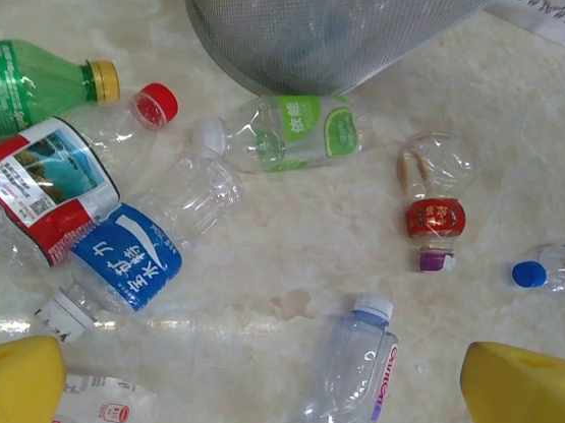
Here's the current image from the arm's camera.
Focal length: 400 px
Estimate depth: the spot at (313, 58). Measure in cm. It's about 32.4 cm away.
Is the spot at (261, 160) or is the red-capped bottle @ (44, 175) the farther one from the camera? It's the spot at (261, 160).
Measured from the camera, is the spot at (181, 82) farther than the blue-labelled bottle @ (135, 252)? yes
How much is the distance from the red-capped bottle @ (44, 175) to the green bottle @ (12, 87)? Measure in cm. Around 6.1 cm.
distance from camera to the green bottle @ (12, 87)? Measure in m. Estimated at 0.240 m.
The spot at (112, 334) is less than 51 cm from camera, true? yes
